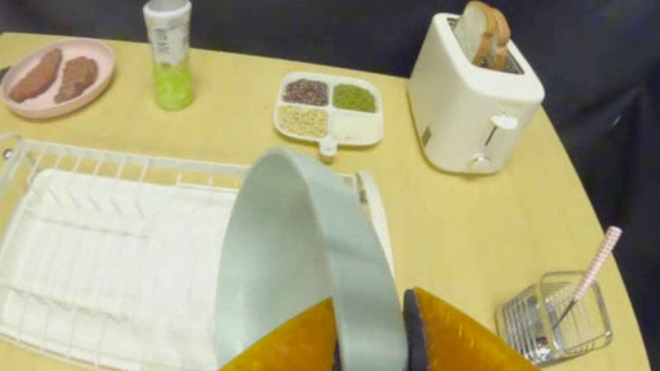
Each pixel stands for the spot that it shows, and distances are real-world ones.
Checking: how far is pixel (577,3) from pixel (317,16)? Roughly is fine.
I get 524 mm.
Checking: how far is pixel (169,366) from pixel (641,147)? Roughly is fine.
I get 1037 mm.
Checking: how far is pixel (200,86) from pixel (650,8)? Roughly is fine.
I get 939 mm.
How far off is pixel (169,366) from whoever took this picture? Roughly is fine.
320 mm, roughly.
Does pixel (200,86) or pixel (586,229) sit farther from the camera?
It's pixel (200,86).
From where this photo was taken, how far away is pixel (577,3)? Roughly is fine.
I'd estimate 612 mm.
